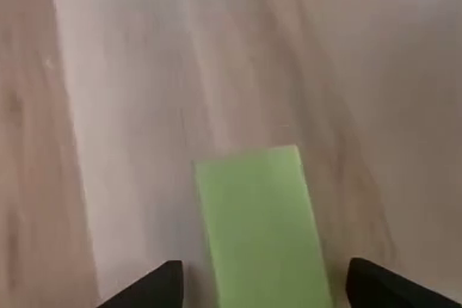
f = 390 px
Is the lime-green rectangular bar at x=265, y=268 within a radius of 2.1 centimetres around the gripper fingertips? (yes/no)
yes
